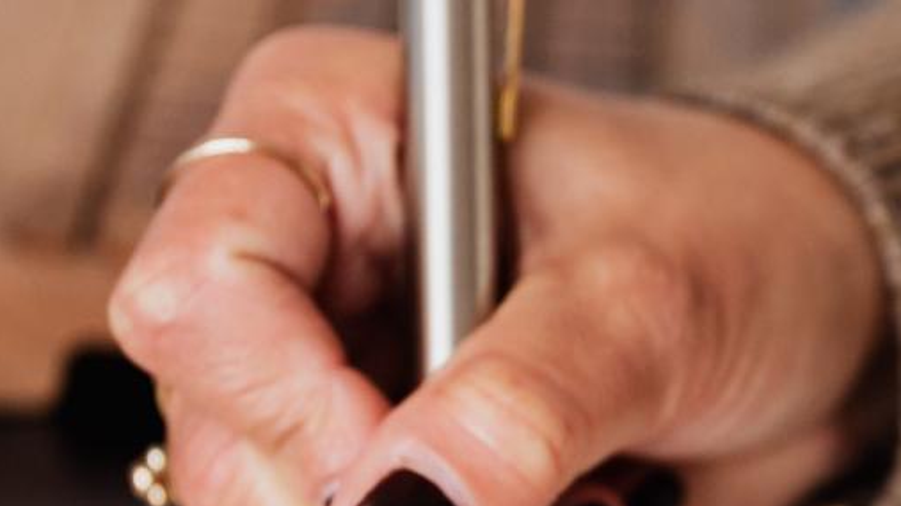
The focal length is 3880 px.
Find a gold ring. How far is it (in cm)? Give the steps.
Position in the image: (244, 150)
Endpoints: (169, 162), (327, 180)
Span in the image = sqrt((327 - 169)**2 + (180 - 162)**2) = 159 px
Actual span ~ 1.9 cm
Depth = focal length * actual span / span in the image = 3880 * 1.9 / 159 = 46.4 cm
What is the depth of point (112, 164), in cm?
57.6
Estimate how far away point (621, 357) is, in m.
0.456
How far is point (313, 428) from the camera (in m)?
0.447
